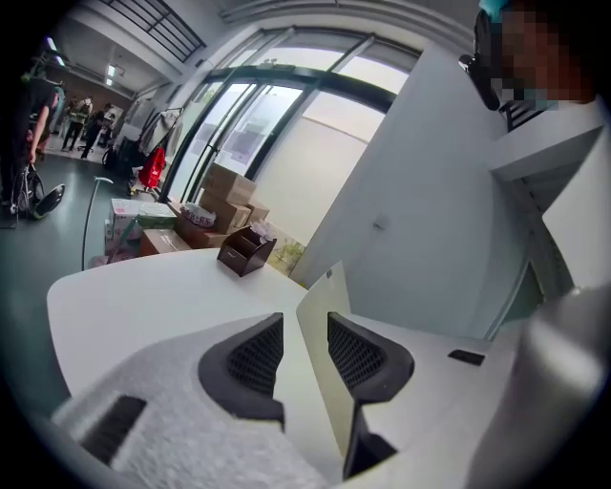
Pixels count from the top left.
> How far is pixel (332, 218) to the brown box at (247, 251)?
Just about 72.1 cm.
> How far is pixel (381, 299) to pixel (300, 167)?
Just about 142.0 cm.
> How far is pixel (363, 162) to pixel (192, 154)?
Just about 237.7 cm.
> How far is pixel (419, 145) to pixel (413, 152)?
Just about 9.7 cm.
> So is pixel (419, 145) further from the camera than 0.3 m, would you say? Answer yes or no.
yes
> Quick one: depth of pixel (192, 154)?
Around 163.7 cm.
